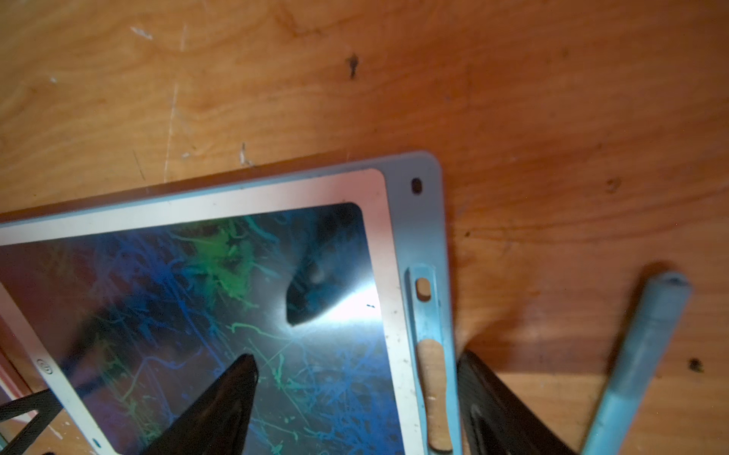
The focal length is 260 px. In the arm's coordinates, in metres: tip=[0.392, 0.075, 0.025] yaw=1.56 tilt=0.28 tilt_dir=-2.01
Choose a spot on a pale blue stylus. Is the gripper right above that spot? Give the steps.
Pale blue stylus: pixel (634, 383)
Going straight down, the gripper lands at: (362, 357)
Gap right in the image ≈ 0.086 m
Gap up in the image ≈ 0.011 m (as if seen from straight overhead; perspective puts the point's pixel below the landing spot)
Image right, in the arm's axes = (cos(yaw), sin(yaw)) = (cos(1.56), sin(1.56)) = (0.011, 1.000)
Image up, in the arm's axes = (-sin(yaw), cos(yaw)) = (-1.000, 0.011)
Move = gap right · image right + gap up · image up = 0.086 · (0.011, 1.000) + 0.011 · (-1.000, 0.011) = (-0.010, 0.086) m
New position = tip + move = (0.392, 0.075) + (-0.010, 0.086) = (0.382, 0.161) m
Distance to move = √((-0.010)² + 0.086²) = 0.087 m
Lined up (within 0.02 m)? 0.087 ≥ 0.02, so no
